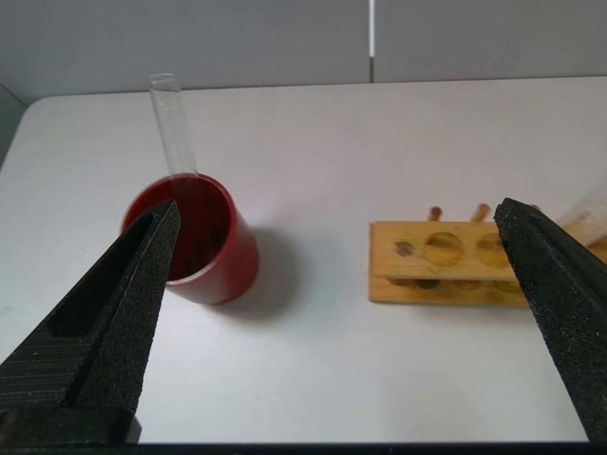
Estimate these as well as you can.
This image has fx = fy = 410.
> Range to the red cup at x=222, y=265? (in cm) No need to be exact.
27 cm
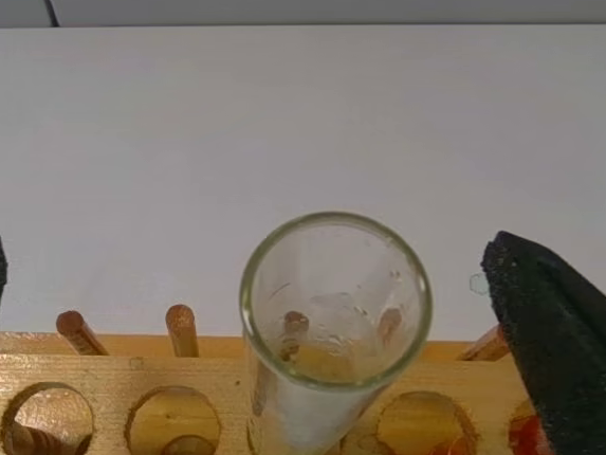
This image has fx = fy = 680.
> Range to the surface at x=140, y=396? (in cm) No need to be exact.
16 cm
